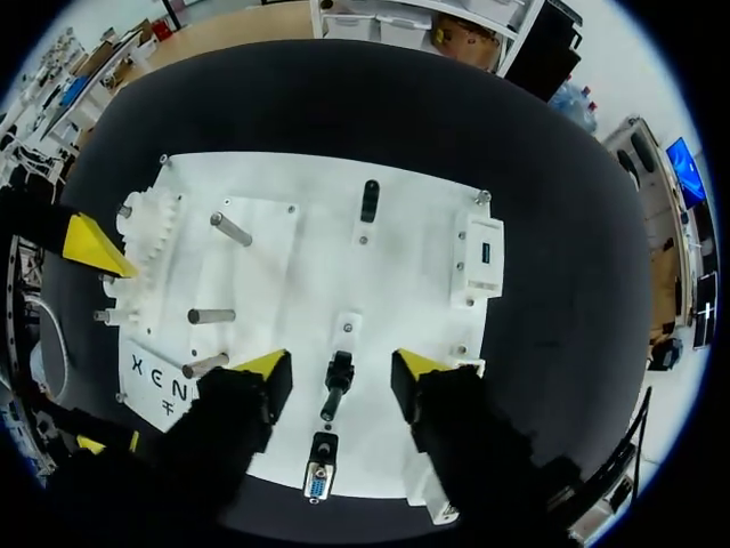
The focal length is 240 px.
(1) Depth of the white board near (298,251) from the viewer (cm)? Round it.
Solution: Around 15 cm
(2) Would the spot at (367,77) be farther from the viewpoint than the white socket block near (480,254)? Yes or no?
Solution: Yes
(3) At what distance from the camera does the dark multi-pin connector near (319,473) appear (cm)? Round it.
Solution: Around 9 cm
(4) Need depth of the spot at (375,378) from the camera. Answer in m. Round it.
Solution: Around 0.14 m
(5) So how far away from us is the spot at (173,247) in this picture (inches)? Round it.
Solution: Around 6 in
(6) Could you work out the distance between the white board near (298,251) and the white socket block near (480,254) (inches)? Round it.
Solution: Around 4 in
